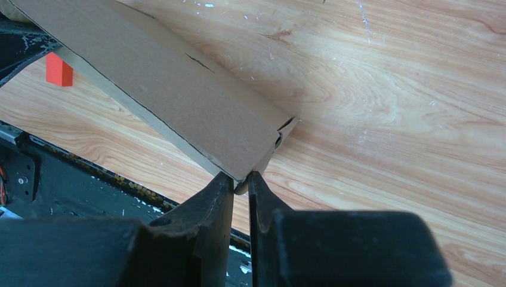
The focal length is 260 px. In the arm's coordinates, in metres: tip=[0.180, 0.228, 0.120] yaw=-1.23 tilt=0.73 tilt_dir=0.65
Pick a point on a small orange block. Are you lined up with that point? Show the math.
Small orange block: at (58, 70)
Where the gripper would land if lowered vertically: (274, 140)
Gap right in the picture ≈ -0.247 m
Gap up in the picture ≈ 0.074 m
Picture right, in the arm's axes = (cos(yaw), sin(yaw)) = (cos(-1.23), sin(-1.23)) = (0.334, -0.942)
Picture up, in the arm's axes = (-sin(yaw), cos(yaw)) = (0.942, 0.334)
Move = gap right * picture right + gap up * picture up = -0.247 * (0.334, -0.942) + 0.074 * (0.942, 0.334) = (-0.013, 0.257) m
Goal = tip + move = (0.180, 0.228) + (-0.013, 0.257) = (0.167, 0.485) m
Distance to move = sqrt((-0.013)^2 + 0.257^2) = 0.257 m
Lined up (within 0.02 m)? 0.257 >= 0.02, so no
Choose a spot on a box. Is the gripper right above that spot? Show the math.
Box: at (204, 110)
Where the gripper would land if lowered vertically: (274, 140)
Gap right in the picture ≈ -0.021 m
Gap up in the picture ≈ 0.036 m
Picture right, in the arm's axes = (cos(yaw), sin(yaw)) = (cos(-1.23), sin(-1.23)) = (0.334, -0.942)
Picture up, in the arm's axes = (-sin(yaw), cos(yaw)) = (0.942, 0.334)
Move = gap right * picture right + gap up * picture up = -0.021 * (0.334, -0.942) + 0.036 * (0.942, 0.334) = (0.027, 0.032) m
Goal = tip + move = (0.180, 0.228) + (0.027, 0.032) = (0.207, 0.260) m
Distance to move = sqrt(0.027^2 + 0.032^2) = 0.042 m
Lined up (within 0.02 m)? 0.042 >= 0.02, so no
